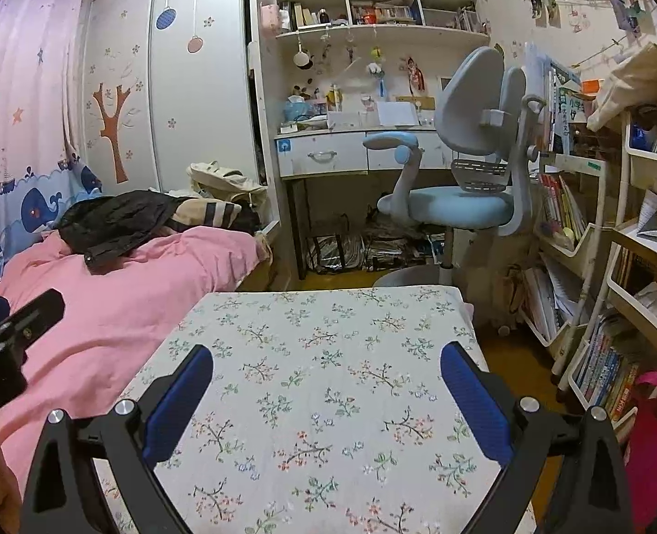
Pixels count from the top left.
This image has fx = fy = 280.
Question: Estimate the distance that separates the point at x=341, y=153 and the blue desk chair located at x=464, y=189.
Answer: 69.6 cm

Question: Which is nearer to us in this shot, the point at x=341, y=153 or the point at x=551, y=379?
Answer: the point at x=551, y=379

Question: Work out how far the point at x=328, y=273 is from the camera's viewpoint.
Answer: 162.8 cm

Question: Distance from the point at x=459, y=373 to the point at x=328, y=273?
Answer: 153.5 cm

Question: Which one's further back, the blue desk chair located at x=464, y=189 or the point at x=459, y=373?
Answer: the blue desk chair located at x=464, y=189

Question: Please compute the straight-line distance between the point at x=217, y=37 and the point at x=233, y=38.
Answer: 8.9 cm

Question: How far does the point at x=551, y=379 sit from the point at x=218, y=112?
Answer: 176.9 cm

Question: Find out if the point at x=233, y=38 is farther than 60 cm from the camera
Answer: yep

